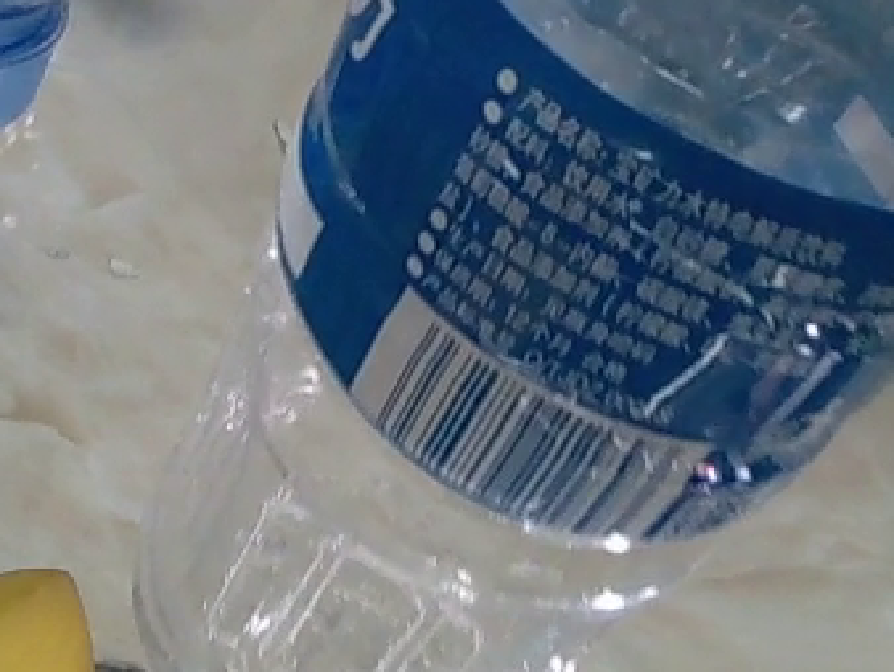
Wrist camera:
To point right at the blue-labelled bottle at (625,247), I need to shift 5mm to the right and 38mm up.
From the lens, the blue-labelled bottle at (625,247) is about 76mm away.
